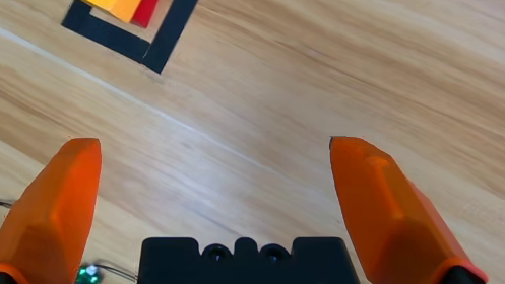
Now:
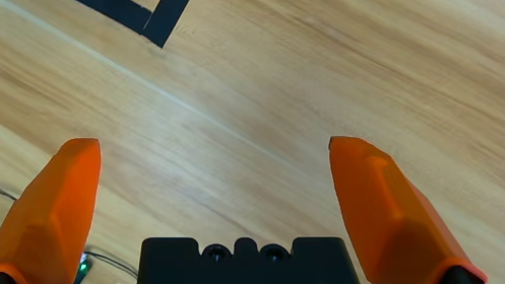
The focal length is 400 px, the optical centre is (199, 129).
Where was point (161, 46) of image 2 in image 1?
[158, 72]
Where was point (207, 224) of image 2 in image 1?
[207, 233]
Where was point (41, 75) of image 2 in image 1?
[52, 103]
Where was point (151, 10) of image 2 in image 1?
[150, 41]
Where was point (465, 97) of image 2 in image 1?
[439, 105]
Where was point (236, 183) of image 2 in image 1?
[232, 194]
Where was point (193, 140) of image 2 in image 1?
[191, 156]
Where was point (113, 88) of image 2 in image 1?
[117, 112]
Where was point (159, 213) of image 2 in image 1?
[162, 226]
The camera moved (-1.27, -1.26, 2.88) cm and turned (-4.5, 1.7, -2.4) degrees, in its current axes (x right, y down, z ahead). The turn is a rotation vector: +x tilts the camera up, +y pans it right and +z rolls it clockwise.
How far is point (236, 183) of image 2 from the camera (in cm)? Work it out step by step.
In image 1: (232, 194)
Lens distortion: small
Without the rotation = (232, 194) rotated by (4.5, -1.7, 2.4) degrees = (218, 163)
Shift in y = 163 - 183 = -20 px
Pixels from centre = 163 - 129 = 34 px
Depth = (focal length * move down - pixels from centre * move ahead) / shift = (400 * (-1.26) - 34 * 2.88) / (-20) = (-504 - 97.92) / (-20) = -601.92 / (-20) = 30.1 cm
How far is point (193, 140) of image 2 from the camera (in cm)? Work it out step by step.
In image 1: (191, 156)
Lens distortion: small
Without the rotation = (191, 156) rotated by (4.5, -1.7, 2.4) degrees = (179, 124)
Shift in y = 124 - 140 = -16 px
Pixels from centre = 124 - 129 = -5 px
Depth = (focal length * move down - pixels from centre * move ahead) / shift = (400 * (-1.26) - (-5) * 2.88) / (-16) = (-504 - (-14.4)) / (-16) = -489.6 / (-16) = 30.6 cm
